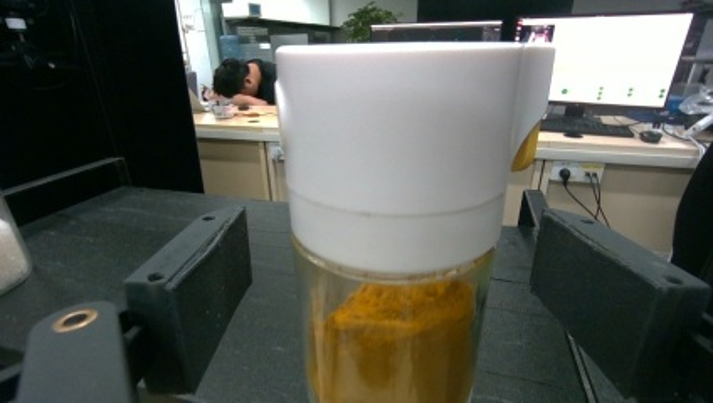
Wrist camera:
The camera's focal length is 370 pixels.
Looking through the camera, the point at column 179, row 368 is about 68 mm away.
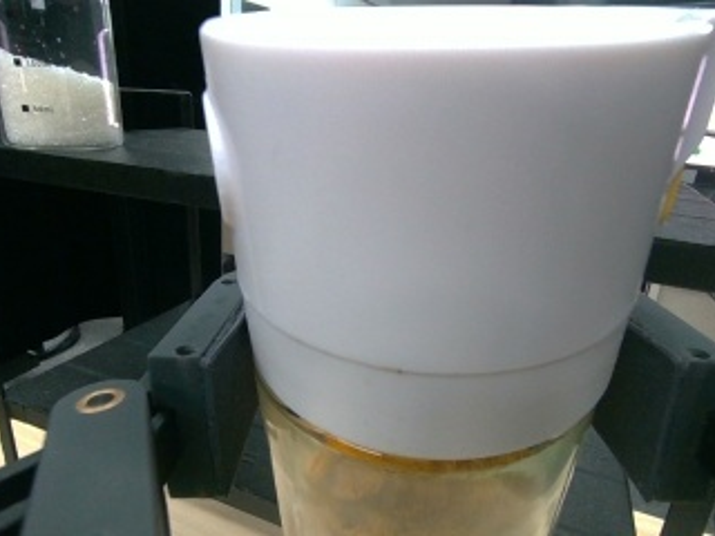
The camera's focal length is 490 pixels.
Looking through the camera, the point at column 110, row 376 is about 337 mm away.
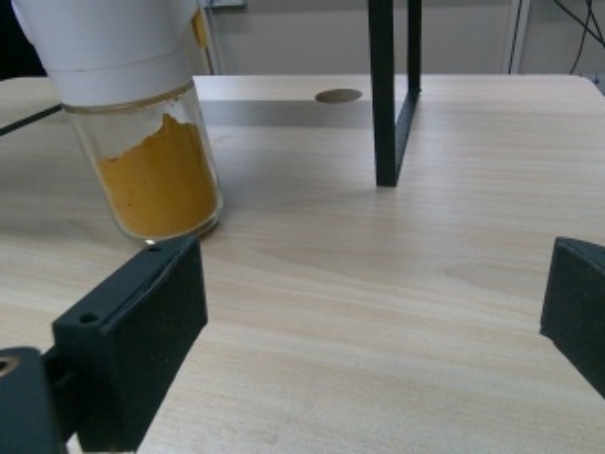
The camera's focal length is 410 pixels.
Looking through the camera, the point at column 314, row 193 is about 315 mm away.
